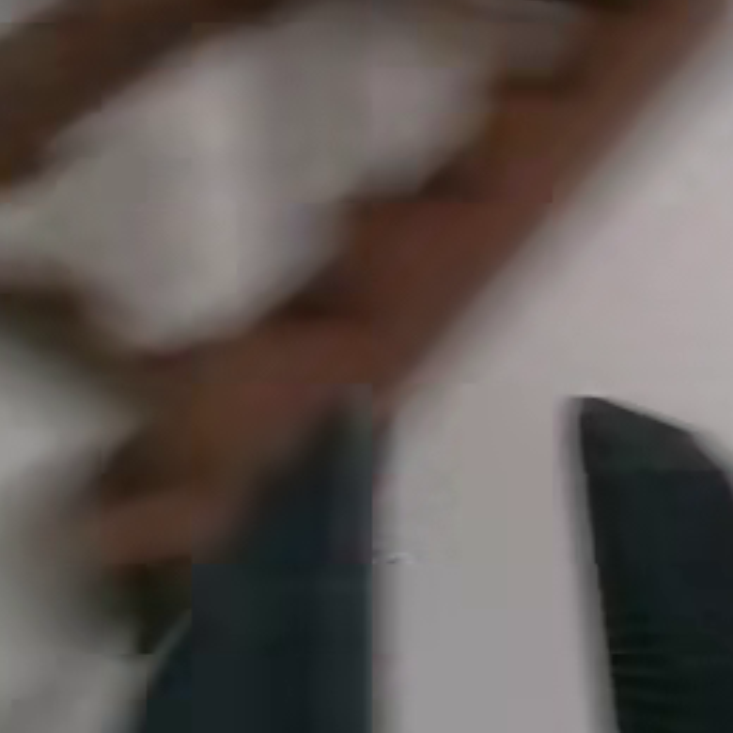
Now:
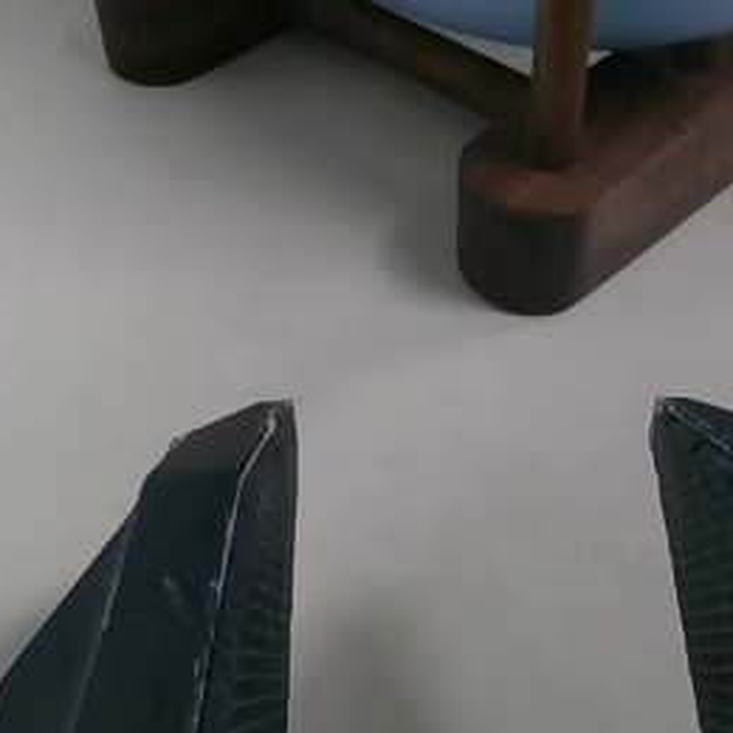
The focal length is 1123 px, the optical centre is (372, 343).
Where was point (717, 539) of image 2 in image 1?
on the gripper
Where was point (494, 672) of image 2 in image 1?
out of view
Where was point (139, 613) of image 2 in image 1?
on the gripper
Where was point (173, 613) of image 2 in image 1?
on the gripper
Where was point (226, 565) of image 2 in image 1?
on the gripper
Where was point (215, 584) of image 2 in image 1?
on the gripper
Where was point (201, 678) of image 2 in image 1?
on the gripper
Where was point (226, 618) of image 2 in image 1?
on the gripper
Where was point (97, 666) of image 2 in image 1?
on the gripper
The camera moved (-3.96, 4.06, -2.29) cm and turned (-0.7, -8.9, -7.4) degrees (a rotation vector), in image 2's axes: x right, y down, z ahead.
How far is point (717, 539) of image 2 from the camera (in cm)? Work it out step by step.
In image 1: it moves with the camera, so can't triangulate
Depth: about 8.8 cm
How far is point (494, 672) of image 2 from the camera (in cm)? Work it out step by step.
In image 1: out of view, so can't triangulate
Depth: about 12.3 cm
